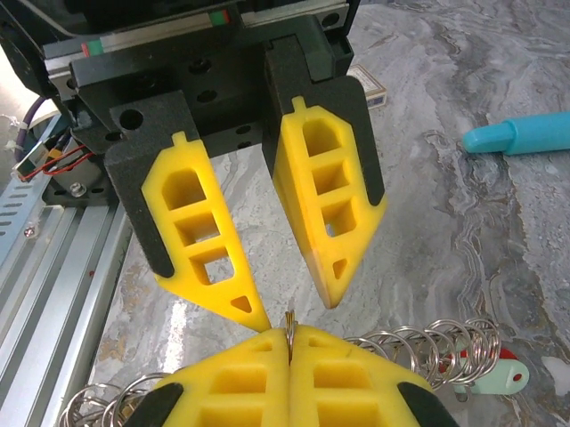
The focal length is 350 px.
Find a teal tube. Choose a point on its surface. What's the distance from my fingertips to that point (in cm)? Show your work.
Where the fingertips would meet: at (290, 345), depth ≈ 9.3 cm
Teal tube: at (545, 132), depth ≈ 29.2 cm
Forward = object depth - fingertip depth = 29.2 - 9.3 = 19.9 cm
Right of the fingertips ≈ 21.9 cm
Down from the fingertips ≈ -10.4 cm
Distance = sqrt(forward^2 + right^2 + down^2) = sqrt(19.9^2 + 21.9^2 + (-10.4)^2) = 31.4 cm
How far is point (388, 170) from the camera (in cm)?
31.4
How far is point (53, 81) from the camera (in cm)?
9.6
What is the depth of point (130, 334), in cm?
23.7
